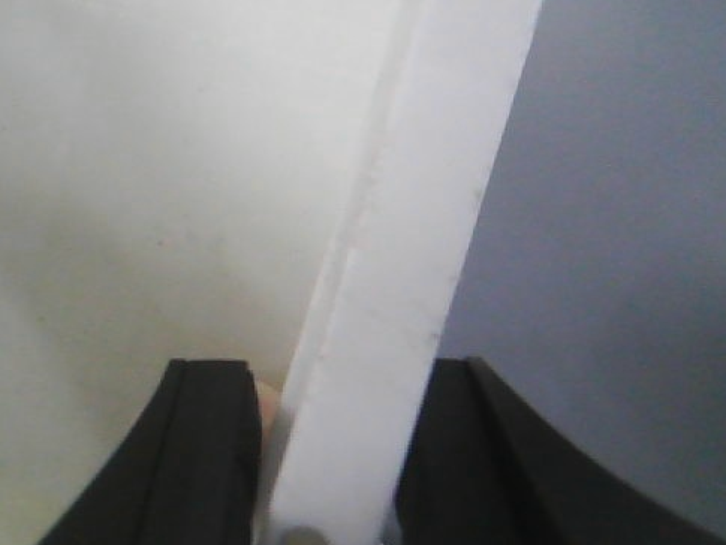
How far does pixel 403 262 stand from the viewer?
9.5 centimetres

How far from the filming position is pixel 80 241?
33.0cm

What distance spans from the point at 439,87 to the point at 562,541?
0.178ft

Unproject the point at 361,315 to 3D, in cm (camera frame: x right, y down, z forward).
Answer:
(0.0, 0.5, 9.3)

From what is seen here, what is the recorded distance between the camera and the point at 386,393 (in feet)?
0.301

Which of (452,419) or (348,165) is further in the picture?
(348,165)

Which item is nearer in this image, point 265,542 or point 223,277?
point 265,542

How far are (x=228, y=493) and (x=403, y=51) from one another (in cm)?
6.0

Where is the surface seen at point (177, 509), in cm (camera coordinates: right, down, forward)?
(-2.0, 2.5, 8.1)

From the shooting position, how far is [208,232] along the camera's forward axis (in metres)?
0.324

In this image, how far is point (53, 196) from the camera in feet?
1.089

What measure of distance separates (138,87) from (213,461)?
0.271 meters

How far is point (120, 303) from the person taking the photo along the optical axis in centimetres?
32.7

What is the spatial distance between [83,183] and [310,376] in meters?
0.273

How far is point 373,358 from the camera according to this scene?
0.092 meters

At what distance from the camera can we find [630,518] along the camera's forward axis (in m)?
0.078

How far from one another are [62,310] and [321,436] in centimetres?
27.4

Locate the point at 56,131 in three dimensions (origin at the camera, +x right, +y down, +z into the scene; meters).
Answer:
(-0.141, -0.065, 0.332)

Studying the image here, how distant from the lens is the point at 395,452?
0.091 m

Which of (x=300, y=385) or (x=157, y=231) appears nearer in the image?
(x=300, y=385)

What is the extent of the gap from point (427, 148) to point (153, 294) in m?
0.253
